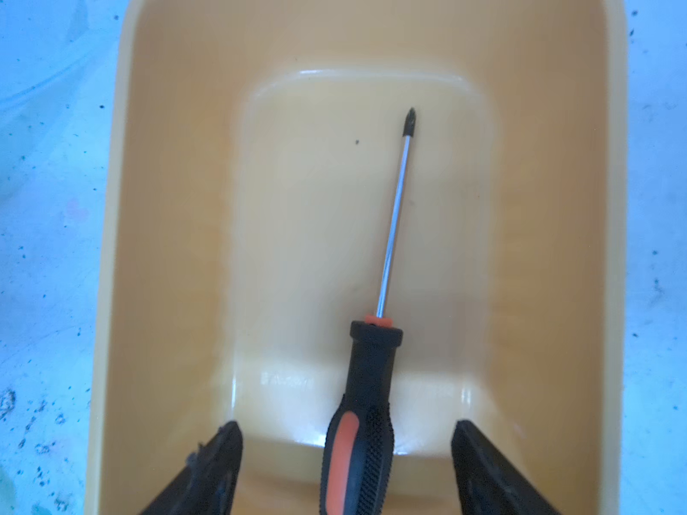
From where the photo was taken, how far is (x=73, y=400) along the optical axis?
0.585 ft

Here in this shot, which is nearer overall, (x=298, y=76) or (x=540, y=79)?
(x=540, y=79)

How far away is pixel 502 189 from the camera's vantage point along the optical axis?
5.50 inches

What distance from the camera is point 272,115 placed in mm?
160

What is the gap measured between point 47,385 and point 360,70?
25.5cm

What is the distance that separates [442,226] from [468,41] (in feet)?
0.26

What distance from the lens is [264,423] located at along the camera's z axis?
0.16m

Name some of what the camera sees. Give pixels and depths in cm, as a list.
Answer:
- screwdriver (372, 379): 13.4 cm

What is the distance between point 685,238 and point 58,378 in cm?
35.4

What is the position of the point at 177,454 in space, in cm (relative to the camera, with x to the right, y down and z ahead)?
(-7.9, 8.8, 13.7)

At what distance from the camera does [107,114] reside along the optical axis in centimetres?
18.8

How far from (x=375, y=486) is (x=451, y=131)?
0.16 m

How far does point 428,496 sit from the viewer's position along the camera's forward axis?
0.477 feet

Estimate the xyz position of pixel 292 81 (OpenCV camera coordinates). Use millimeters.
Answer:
(-27, -88, 159)

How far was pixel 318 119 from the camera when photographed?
15.7cm

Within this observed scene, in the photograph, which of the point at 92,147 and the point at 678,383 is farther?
the point at 92,147

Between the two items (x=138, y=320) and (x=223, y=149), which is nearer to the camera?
(x=138, y=320)

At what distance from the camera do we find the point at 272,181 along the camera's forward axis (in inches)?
6.25
